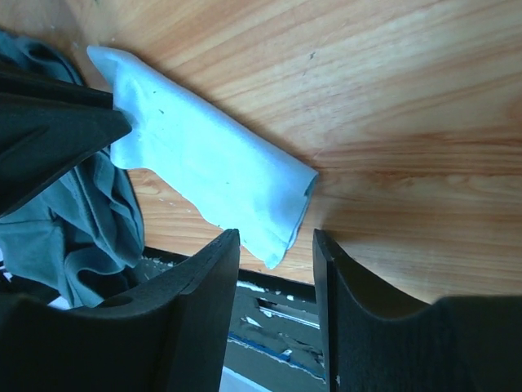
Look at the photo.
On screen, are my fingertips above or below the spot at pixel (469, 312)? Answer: above
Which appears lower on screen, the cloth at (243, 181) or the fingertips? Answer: the fingertips
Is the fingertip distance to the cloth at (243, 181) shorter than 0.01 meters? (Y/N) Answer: N
